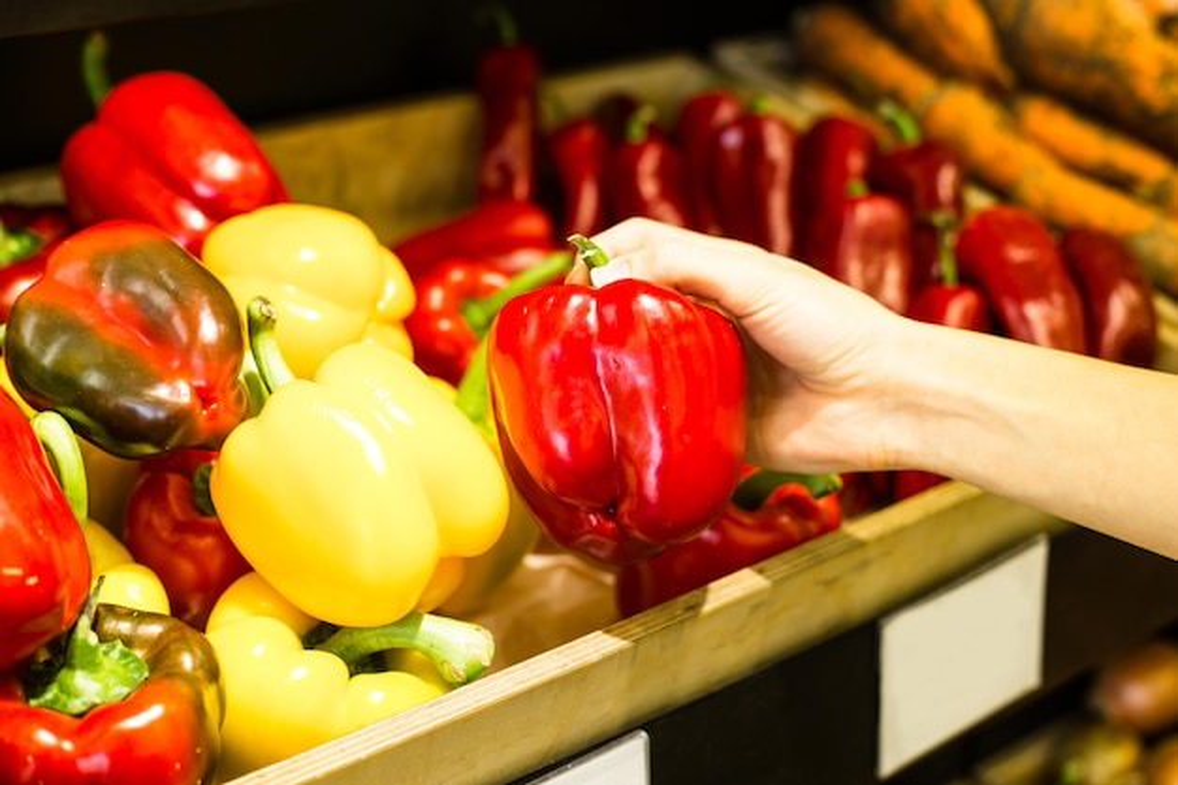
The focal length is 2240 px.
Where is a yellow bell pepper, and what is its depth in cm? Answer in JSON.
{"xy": [356, 482], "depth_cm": 74.8}
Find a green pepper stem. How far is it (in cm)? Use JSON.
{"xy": [426, 639], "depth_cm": 76.1}
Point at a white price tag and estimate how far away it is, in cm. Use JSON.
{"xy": [960, 656], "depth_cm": 87.9}
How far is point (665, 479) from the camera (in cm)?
76.6
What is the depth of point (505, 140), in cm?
112.6
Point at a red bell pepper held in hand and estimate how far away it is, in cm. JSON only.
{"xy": [620, 411], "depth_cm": 76.9}
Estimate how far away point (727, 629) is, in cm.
80.1
